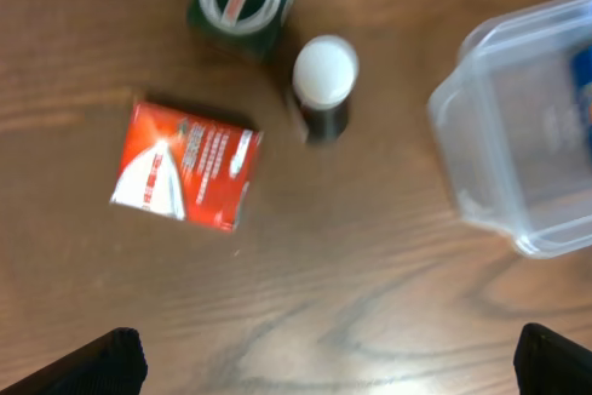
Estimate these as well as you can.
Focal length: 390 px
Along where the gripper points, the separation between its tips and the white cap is 5.0 inches.
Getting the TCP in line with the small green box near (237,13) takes 2.2 inches left and 2.9 inches up.
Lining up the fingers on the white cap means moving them 0.1 inches right and 2.0 inches up.
